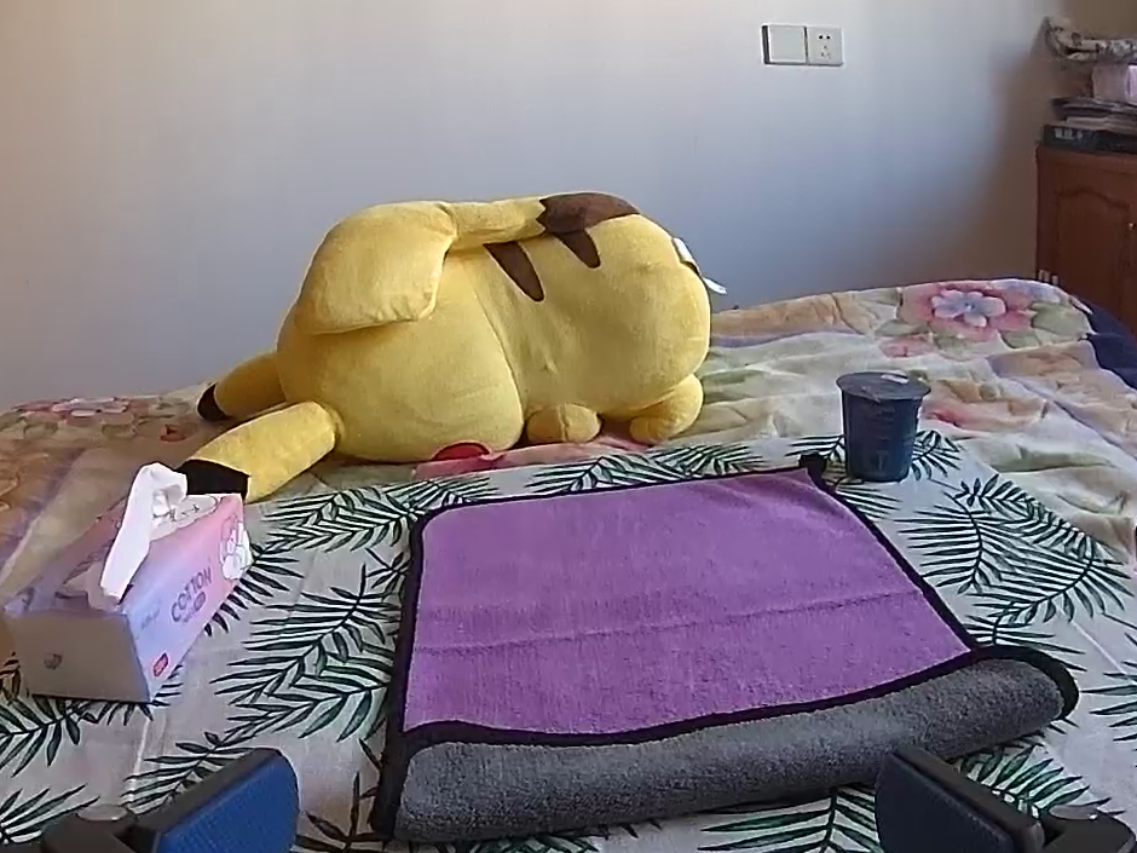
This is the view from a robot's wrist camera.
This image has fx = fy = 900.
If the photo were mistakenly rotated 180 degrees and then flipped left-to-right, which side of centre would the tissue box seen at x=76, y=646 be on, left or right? left
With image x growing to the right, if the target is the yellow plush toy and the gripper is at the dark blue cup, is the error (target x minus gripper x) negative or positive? negative
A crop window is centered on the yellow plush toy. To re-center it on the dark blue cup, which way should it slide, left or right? right
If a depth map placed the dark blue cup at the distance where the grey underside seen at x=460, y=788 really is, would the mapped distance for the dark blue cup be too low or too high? too low
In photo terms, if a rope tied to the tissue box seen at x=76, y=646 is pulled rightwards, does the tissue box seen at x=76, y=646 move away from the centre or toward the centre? toward the centre
